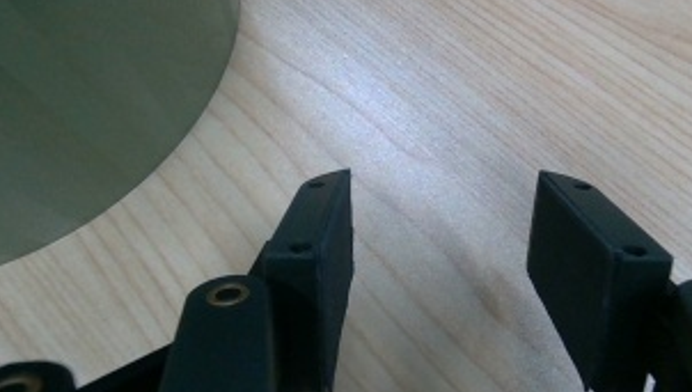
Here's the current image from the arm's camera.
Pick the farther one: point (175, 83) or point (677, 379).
point (175, 83)

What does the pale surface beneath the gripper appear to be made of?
Wood, or a wood-look laminate

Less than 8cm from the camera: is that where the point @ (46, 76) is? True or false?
false

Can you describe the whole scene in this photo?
Two black gripper fingers reach in from the bottom of the view over a light surface with a wood grain pattern. A greenish-grey shape with a curved edge fills the upper left corner, and a soft patch of light reflects off the surface.

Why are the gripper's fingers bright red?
The gripper's fingers are not red; they are black.

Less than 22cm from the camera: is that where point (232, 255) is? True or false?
true

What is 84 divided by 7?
12

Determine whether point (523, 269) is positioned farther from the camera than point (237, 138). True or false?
false

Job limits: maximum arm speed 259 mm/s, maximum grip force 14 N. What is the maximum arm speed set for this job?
259 mm/s

